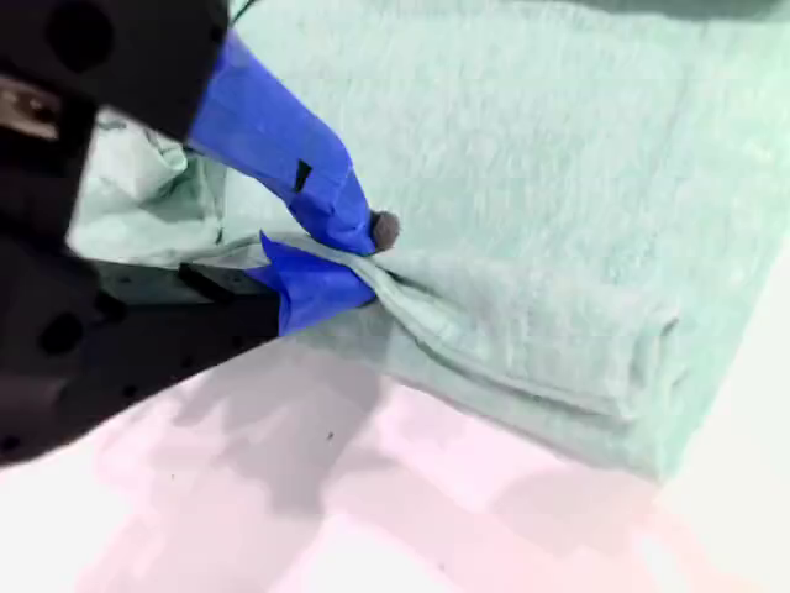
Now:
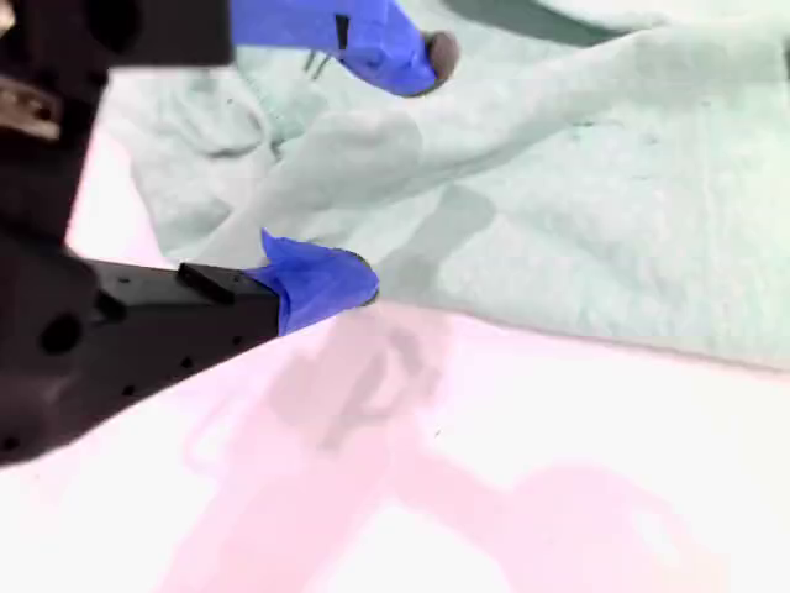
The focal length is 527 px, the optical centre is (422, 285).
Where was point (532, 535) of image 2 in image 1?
[441, 563]
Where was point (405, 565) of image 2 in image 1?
out of view
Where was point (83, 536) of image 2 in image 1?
out of view
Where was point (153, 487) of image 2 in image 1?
[31, 525]
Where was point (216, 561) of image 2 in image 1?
out of view
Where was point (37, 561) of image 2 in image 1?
out of view
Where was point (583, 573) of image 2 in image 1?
out of view
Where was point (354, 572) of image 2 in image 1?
out of view
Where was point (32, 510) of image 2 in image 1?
out of view
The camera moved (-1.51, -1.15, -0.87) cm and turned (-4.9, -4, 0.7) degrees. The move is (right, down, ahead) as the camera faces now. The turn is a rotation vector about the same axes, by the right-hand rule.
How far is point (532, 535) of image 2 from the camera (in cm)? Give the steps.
In image 1: (441, 563)
Lens distortion: too large to triangulate
Depth by eye ≈ 15.0 cm
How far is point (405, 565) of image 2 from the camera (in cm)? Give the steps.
In image 1: out of view, so can't triangulate
Depth by eye ≈ 16.6 cm
